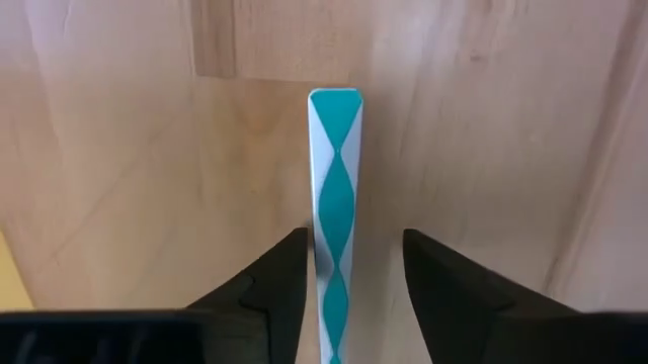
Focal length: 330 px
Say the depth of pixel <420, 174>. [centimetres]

10 centimetres.

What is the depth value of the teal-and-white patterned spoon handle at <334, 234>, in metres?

0.10 metres.

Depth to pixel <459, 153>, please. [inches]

4 inches.

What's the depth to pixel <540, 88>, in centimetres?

9 centimetres.

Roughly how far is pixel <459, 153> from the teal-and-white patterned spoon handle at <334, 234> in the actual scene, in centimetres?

4 centimetres.

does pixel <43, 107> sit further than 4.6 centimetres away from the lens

Yep.

